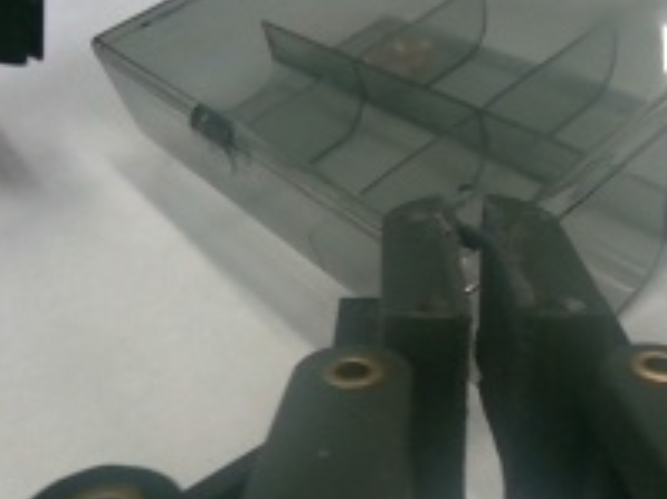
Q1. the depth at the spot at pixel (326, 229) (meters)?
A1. It's about 0.167 meters away.

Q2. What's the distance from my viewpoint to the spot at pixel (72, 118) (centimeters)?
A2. About 33.2 centimeters.

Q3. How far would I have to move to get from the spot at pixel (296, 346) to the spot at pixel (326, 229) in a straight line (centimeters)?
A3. Approximately 4.0 centimeters.

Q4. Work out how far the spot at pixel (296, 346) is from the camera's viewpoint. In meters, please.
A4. Around 0.192 meters.

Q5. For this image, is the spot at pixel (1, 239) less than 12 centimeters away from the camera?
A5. no

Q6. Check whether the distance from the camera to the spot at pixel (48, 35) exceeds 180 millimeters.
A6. yes

